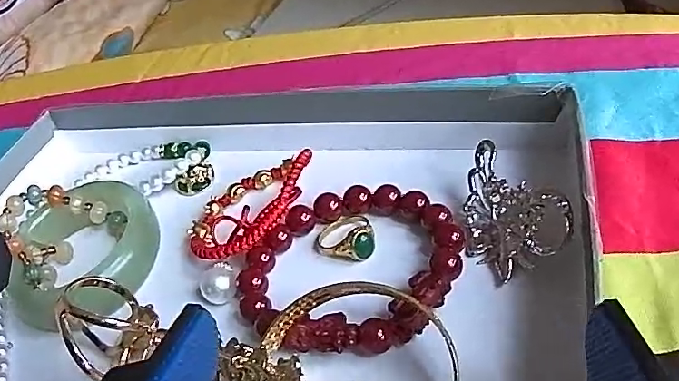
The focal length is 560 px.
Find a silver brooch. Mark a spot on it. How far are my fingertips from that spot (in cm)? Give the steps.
Where the fingertips would meet: pixel (407, 323), depth ≈ 12.9 cm
Silver brooch: pixel (507, 218), depth ≈ 19.3 cm
Forward = object depth − fingertip depth = 19.3 − 12.9 = 6.4 cm
Right of the fingertips ≈ 3.6 cm
Down from the fingertips ≈ -1.9 cm
Distance = √(forward² + right² + down²) = √(6.4² + 3.6² + (-1.9)²) = 7.6 cm
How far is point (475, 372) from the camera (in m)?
0.160
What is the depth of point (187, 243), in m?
0.221
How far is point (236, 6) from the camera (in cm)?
87.5
